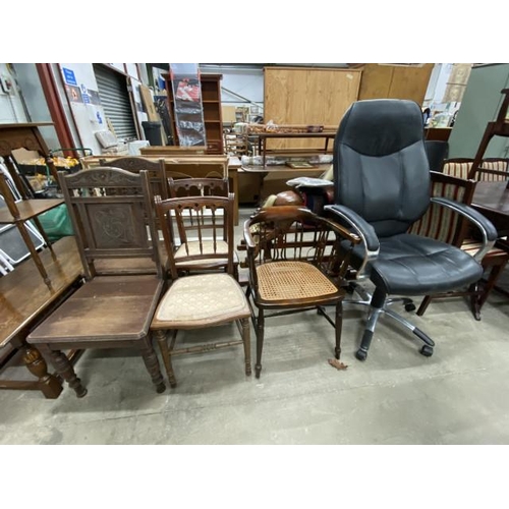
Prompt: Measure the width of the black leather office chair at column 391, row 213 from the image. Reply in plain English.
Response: That'd be about 0.7 m.

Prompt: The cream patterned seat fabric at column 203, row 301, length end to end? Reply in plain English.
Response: I'd say 0.4 m.

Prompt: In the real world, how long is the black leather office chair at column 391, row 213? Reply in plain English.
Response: That's around 1.2 m.

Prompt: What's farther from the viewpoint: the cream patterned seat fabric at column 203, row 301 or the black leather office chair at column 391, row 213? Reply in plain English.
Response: The black leather office chair is more distant.

